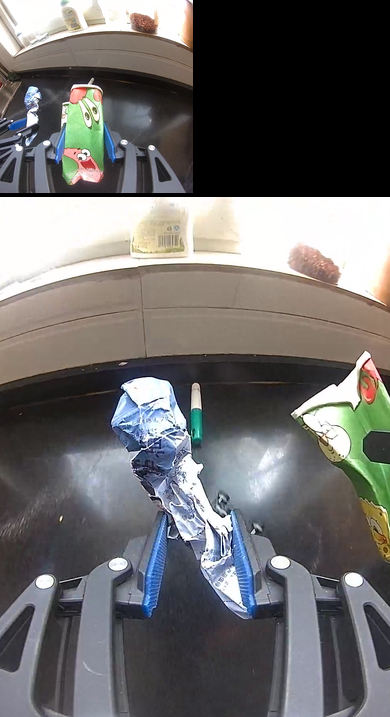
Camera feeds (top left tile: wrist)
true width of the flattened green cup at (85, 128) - 0.043 m.
